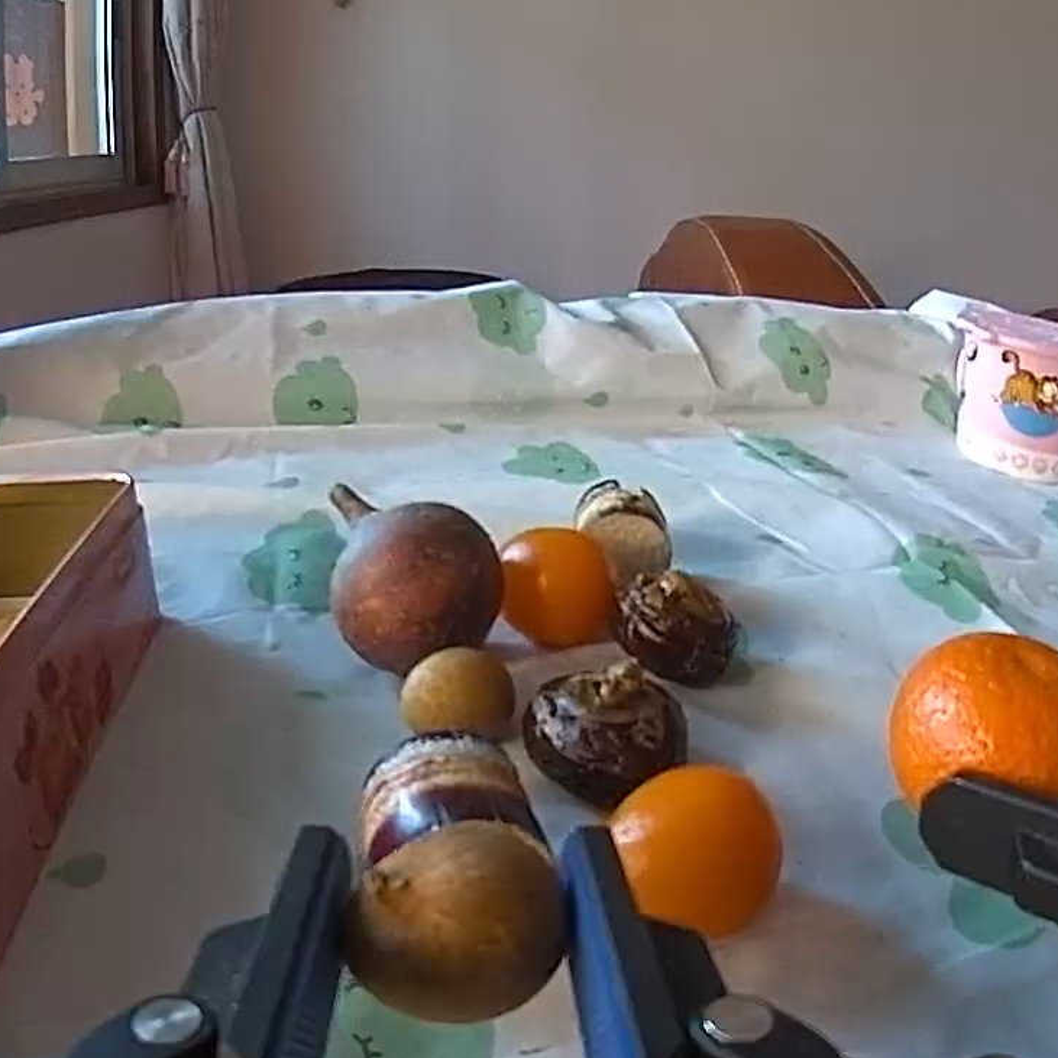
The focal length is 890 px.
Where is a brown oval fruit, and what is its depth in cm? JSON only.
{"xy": [417, 576], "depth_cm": 22.6}
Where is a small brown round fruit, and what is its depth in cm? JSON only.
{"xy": [458, 929], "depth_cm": 10.0}
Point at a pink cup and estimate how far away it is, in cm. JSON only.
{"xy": [1028, 374], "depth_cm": 40.2}
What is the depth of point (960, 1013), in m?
0.140
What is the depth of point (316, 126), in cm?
229.4
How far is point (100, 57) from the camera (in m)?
1.825
